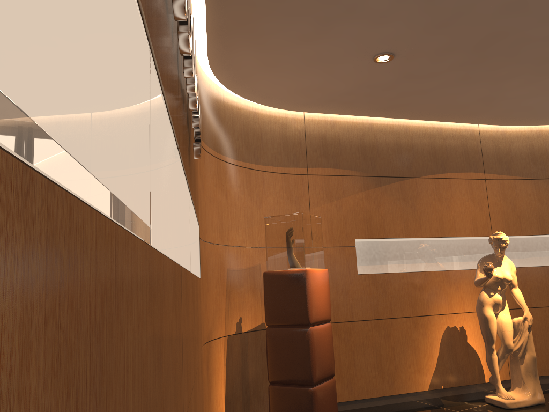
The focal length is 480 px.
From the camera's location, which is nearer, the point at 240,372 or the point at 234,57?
the point at 234,57

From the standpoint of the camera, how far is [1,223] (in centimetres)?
26

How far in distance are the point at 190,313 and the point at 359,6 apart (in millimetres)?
2531

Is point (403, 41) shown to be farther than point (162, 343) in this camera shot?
Yes

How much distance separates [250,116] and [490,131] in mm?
3372

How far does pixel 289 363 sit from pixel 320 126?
2779 millimetres

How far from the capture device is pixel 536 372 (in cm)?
508

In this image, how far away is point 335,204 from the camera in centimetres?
548

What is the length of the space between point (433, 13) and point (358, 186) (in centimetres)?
241

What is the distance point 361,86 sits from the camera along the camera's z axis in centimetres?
480

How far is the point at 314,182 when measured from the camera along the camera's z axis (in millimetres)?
5451

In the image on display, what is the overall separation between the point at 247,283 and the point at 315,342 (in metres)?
1.01

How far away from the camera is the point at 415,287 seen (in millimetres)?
5608

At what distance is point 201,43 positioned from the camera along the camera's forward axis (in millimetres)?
3914

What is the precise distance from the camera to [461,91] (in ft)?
16.6

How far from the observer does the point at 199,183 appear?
3.94m

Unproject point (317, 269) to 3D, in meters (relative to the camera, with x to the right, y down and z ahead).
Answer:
(0.39, 0.57, 4.28)

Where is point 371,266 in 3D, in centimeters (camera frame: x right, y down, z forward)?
(112, 70, 549)

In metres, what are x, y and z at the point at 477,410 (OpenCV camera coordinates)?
(2.10, 2.11, 4.91)

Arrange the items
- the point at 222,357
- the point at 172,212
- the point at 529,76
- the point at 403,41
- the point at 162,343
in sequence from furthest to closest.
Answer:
the point at 529,76 → the point at 222,357 → the point at 403,41 → the point at 172,212 → the point at 162,343

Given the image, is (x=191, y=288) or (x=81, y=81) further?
(x=191, y=288)

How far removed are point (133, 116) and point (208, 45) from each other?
11.0 feet

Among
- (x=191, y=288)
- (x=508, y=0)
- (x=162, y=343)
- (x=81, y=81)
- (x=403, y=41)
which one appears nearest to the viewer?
(x=81, y=81)
